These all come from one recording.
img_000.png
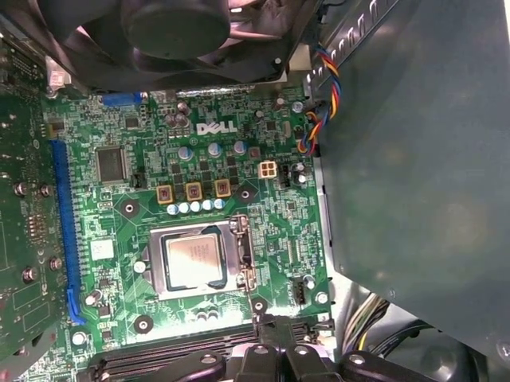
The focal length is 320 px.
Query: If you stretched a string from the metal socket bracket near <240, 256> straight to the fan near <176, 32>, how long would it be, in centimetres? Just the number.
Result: 13.9
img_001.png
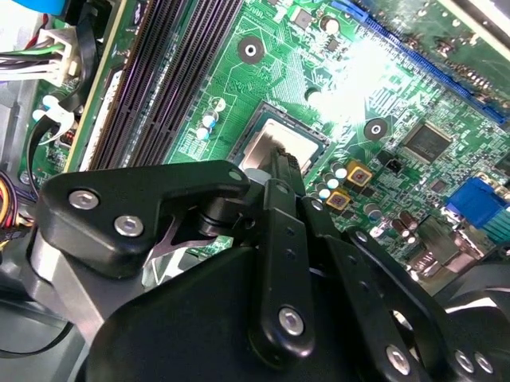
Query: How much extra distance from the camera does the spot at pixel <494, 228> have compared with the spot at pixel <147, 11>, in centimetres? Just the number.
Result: 3.5
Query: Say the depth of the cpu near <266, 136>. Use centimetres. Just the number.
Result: 16.1
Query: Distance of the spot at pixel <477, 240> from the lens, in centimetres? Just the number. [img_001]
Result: 18.0
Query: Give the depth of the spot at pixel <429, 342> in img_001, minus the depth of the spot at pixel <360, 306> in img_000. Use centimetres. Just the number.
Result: -12.5
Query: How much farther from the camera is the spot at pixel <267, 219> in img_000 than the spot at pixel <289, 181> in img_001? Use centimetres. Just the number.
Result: 7.2
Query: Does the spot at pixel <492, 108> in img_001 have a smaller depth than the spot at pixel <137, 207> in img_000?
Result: yes
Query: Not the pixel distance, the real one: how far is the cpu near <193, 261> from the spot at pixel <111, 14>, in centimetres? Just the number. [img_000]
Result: 14.1
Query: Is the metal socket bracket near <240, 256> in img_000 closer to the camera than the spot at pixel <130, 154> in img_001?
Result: no
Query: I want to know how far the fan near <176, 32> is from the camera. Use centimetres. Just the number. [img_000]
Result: 10.9
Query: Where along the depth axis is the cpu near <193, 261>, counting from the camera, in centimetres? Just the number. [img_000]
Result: 20.2
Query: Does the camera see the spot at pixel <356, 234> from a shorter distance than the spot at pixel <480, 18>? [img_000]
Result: no
